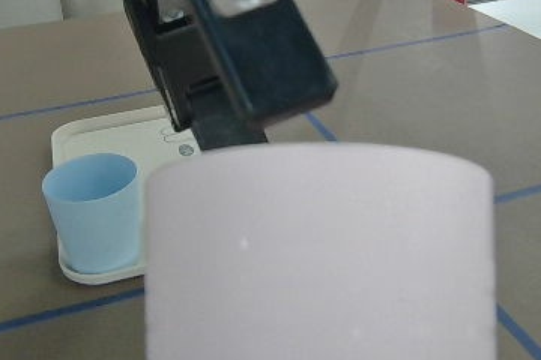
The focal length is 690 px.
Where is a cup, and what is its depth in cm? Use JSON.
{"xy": [110, 225], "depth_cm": 54.8}
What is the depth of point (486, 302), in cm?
12.2
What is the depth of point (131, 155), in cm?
77.0
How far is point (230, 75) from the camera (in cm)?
19.1
